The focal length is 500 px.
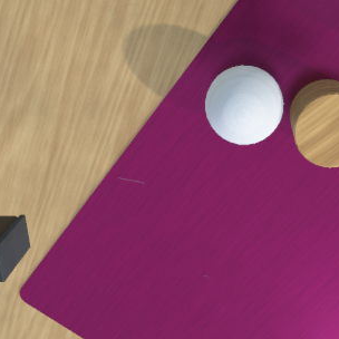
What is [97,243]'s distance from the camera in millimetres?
344

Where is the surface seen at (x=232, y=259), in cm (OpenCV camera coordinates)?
(4.2, 6.0, 33.2)

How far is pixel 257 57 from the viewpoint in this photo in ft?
0.923

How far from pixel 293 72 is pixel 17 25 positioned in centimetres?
16.1

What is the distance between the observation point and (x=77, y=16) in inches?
11.46

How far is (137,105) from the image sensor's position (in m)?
0.305

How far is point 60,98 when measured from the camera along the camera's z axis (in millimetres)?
311

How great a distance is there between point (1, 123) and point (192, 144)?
119 millimetres

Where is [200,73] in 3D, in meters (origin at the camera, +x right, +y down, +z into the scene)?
(0.018, -0.055, 0.290)

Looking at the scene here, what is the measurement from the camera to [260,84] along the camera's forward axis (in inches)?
9.93

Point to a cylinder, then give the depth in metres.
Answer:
(330, 124), 0.252 metres

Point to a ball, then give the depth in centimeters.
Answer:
[244,105], 25.0 centimeters

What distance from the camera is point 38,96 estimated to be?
1.026 ft

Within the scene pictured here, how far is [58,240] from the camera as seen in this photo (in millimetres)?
347
